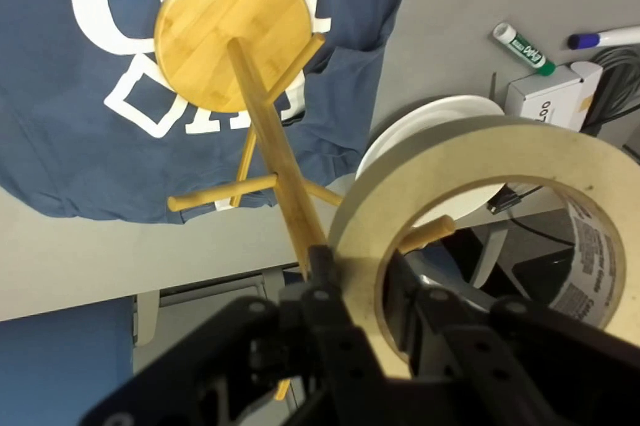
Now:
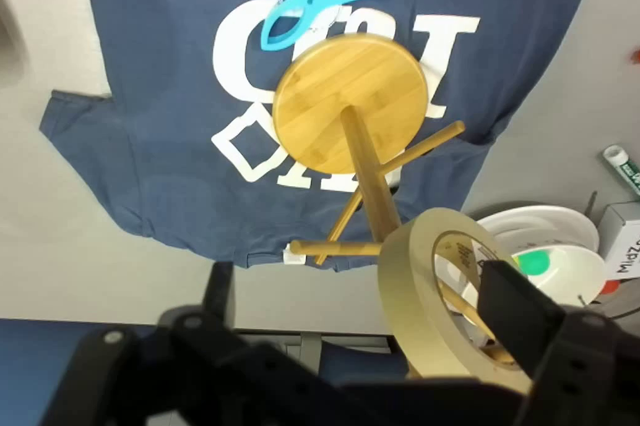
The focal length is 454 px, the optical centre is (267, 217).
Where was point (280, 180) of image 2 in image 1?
[188, 129]
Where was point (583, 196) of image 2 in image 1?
[485, 80]
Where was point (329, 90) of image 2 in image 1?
[207, 26]
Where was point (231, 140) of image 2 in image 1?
[125, 99]
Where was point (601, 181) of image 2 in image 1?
[498, 61]
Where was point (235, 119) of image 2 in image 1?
[121, 76]
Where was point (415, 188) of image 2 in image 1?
[323, 108]
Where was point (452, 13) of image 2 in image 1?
out of view
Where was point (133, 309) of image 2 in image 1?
[85, 289]
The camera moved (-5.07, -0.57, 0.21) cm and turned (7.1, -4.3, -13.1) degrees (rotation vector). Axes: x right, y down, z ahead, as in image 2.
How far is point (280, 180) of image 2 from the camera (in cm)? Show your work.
Same point in image 1: (188, 129)
Lens distortion: small
Without the rotation = (188, 129) rotated by (-7.1, 4.3, 13.1) degrees = (239, 175)
Parallax in x = 239 - 280 = -41 px
Pixels from centre = 239 - 267 = -28 px
Depth = (focal length × move right - pixels from centre × move ahead) / parallax = (454 × (-5.07) - (-28) × 0.21) / (-41) = (-2301.78 - (-5.88)) / (-41) = -2295.9 / (-41) = 56.0 cm
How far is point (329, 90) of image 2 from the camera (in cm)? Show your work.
Same point in image 1: (207, 26)
Lens distortion: small
Without the rotation = (207, 26) rotated by (-7.1, 4.3, 13.1) degrees = (279, 85)
Parallax in x = 279 - 329 = -50 px
Pixels from centre = 279 - 267 = 12 px
Depth = (focal length × move right - pixels from centre × move ahead) / parallax = (454 × (-5.07) - 12 × 0.21) / (-50) = (-2301.78 - 2.52) / (-50) = -2304.3 / (-50) = 46.1 cm
